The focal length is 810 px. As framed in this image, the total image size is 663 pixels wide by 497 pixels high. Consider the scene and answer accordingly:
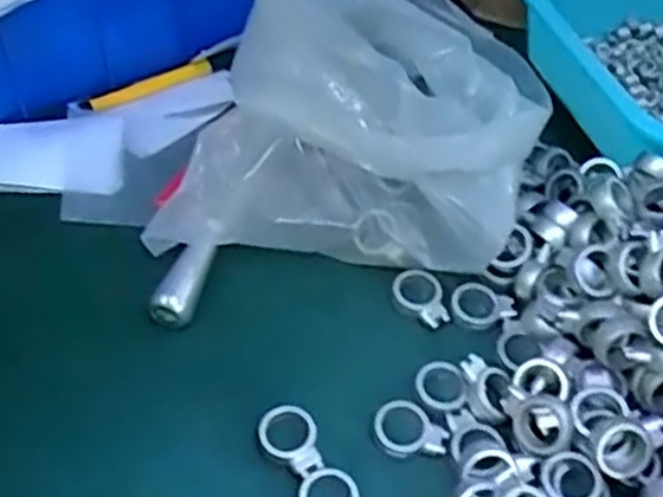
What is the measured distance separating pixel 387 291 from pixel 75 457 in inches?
6.82

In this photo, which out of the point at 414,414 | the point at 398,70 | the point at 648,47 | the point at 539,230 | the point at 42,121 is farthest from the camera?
the point at 648,47

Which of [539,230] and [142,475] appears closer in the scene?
[142,475]

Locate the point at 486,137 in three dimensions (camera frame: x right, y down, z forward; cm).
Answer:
(7.0, -5.0, 36.4)

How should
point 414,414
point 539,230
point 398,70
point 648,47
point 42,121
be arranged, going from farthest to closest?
point 648,47, point 42,121, point 539,230, point 414,414, point 398,70

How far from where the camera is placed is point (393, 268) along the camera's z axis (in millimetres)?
430

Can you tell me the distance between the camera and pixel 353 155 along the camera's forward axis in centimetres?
34.2

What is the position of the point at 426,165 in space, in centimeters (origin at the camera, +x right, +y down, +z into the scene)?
(4.2, -3.7, 35.6)

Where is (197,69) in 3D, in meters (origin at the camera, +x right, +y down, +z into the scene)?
(-0.087, -0.116, 0.521)

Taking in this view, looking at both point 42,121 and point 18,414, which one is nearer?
point 18,414

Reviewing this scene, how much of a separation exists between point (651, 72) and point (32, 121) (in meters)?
0.400

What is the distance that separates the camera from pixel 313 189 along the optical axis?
435mm

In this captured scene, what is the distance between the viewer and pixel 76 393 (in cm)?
40.9

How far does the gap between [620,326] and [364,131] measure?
155 mm

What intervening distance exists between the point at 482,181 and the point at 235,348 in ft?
0.479

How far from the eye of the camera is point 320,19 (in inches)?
15.94

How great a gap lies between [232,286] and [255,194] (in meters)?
0.049

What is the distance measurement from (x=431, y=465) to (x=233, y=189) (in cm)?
16.8

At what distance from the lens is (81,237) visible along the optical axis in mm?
440

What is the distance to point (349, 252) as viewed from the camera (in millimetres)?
433

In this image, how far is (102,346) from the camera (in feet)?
1.365

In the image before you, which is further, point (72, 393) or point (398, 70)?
point (72, 393)

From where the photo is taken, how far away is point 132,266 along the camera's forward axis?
426mm
